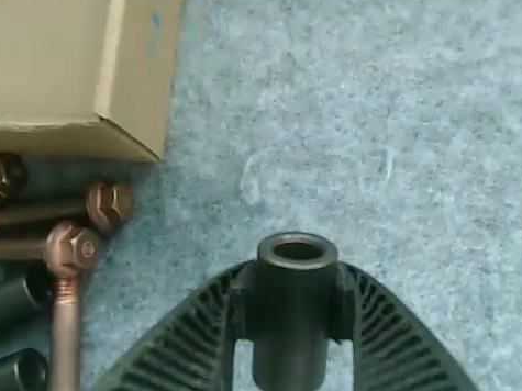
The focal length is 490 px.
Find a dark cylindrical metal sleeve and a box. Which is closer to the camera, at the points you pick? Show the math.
Dark cylindrical metal sleeve: pixel (292, 274), depth ≈ 10.8 cm
Box: pixel (70, 2), depth ≈ 20.9 cm
Depths: 10.8 < 20.9
Answer: dark cylindrical metal sleeve
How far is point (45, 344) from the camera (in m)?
0.184
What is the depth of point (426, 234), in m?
0.189
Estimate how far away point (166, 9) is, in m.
0.188
